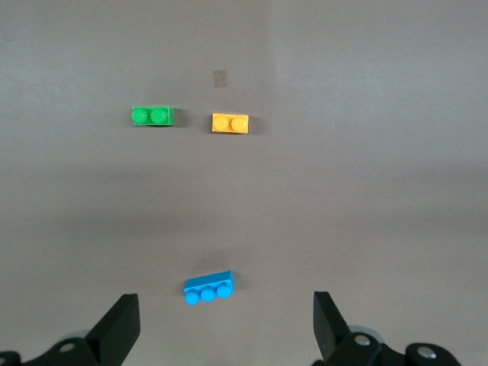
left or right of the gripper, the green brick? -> Left
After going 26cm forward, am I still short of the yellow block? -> Yes
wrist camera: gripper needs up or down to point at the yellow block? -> Up
